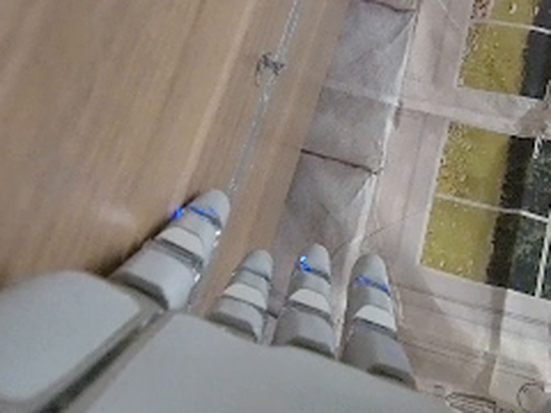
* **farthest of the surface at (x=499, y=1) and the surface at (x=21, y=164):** the surface at (x=499, y=1)
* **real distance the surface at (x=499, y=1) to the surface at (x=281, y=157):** 0.336 m
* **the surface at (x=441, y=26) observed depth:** 0.570 m
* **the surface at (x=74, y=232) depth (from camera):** 0.116 m
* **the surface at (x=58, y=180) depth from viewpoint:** 0.104 m
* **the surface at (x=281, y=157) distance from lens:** 0.410 m
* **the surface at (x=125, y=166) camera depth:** 0.132 m
